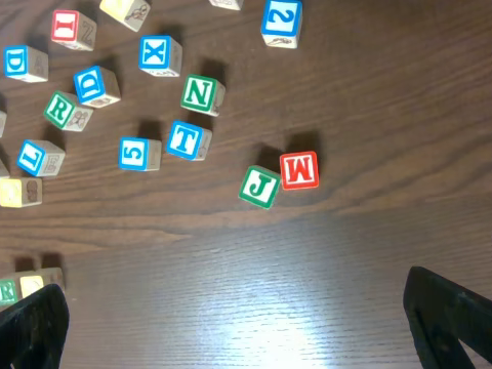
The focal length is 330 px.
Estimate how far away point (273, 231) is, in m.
0.32
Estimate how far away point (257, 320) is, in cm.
32.8
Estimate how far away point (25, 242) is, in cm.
39.6
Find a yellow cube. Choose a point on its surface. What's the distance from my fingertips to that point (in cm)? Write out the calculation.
Where the fingertips would meet: pixel (224, 304), depth ≈ 9.5 cm
Yellow cube: pixel (19, 191), depth ≈ 35.6 cm
Ahead = object depth - fingertip depth = 35.6 - 9.5 = 26.1 cm
Right of the fingertips ≈ -22.1 cm
Down from the fingertips ≈ -2.6 cm
Distance = √(ahead² + right² + down²) = √(26.1² + (-22.1)² + (-2.6)²) = 34.3 cm
